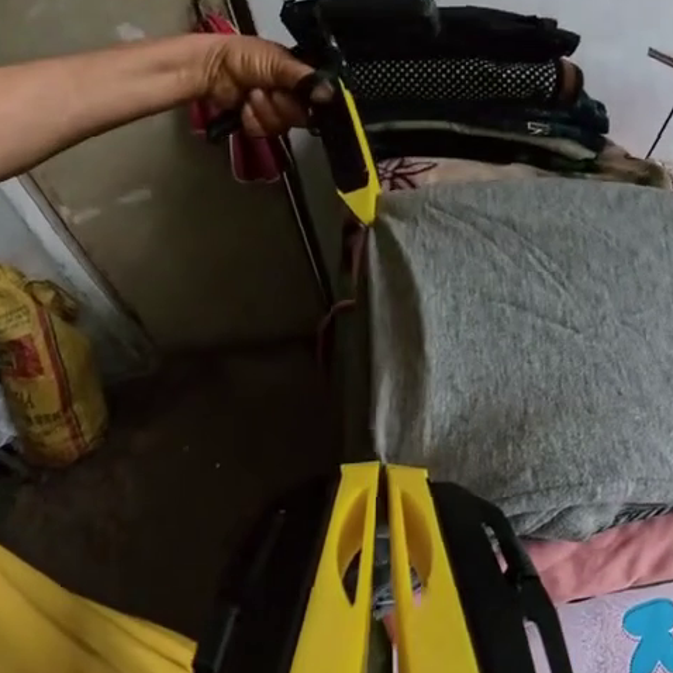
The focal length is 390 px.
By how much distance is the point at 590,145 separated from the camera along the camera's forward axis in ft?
1.631

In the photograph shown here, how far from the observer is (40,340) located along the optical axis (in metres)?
0.989

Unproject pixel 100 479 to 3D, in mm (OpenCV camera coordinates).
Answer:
(-820, 424, 1168)

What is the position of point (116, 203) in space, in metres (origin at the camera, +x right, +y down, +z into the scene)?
(-0.629, -0.420, 1.070)

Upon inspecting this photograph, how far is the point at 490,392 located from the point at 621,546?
0.129 metres

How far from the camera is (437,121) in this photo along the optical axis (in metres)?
0.526

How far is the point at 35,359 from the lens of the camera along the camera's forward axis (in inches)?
38.79

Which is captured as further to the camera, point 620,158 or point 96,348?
point 96,348

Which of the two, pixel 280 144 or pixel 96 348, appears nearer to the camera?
pixel 280 144

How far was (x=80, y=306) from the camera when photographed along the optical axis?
120.1 cm

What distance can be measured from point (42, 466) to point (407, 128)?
58.33 inches

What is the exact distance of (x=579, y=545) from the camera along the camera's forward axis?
17.7cm

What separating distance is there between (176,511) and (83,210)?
941mm

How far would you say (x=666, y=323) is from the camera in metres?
0.206

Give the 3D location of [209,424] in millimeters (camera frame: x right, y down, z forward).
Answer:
(-417, 264, 1231)

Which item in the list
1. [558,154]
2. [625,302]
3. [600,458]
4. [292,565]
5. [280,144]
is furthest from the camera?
[280,144]

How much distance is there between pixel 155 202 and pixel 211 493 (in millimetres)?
851

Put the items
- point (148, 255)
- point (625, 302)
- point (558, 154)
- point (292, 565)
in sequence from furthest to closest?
point (148, 255)
point (558, 154)
point (625, 302)
point (292, 565)

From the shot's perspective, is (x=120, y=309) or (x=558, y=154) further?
(x=120, y=309)

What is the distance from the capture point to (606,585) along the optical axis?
0.169 metres

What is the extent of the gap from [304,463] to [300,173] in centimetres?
76.5

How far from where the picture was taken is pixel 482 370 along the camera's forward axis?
207 mm

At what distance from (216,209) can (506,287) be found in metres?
1.026
